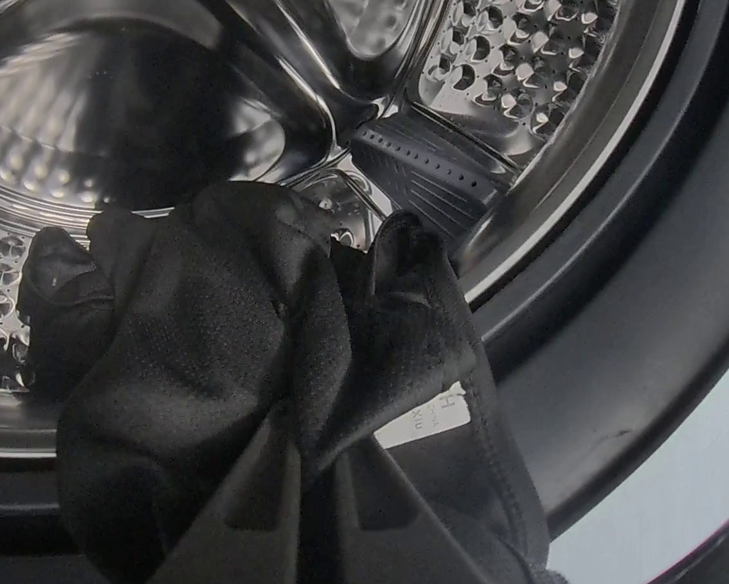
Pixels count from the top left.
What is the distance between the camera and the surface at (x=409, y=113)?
28.7 centimetres
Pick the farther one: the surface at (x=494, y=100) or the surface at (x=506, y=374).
the surface at (x=494, y=100)
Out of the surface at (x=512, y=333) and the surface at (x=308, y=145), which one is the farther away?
the surface at (x=308, y=145)
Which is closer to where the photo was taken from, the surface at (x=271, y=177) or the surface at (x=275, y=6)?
the surface at (x=275, y=6)
